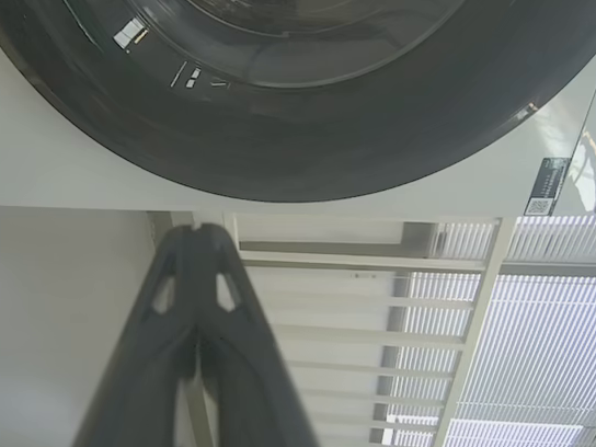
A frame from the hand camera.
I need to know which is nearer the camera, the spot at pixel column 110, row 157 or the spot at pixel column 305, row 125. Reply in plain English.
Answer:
The spot at pixel column 305, row 125.
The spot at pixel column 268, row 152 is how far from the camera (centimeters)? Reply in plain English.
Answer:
It's roughly 42.1cm from the lens.
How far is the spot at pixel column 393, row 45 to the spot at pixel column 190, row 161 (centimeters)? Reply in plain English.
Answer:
My estimate is 18.0cm.
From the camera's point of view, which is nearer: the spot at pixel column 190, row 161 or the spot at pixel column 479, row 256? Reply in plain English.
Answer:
It's the spot at pixel column 190, row 161.
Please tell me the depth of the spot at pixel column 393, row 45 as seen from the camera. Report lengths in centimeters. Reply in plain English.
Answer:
It's 39.7cm away.
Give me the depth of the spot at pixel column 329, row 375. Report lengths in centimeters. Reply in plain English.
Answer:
Looks like 222.7cm.
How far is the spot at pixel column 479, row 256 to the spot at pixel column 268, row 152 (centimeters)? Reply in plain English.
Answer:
Close to 149.1cm.
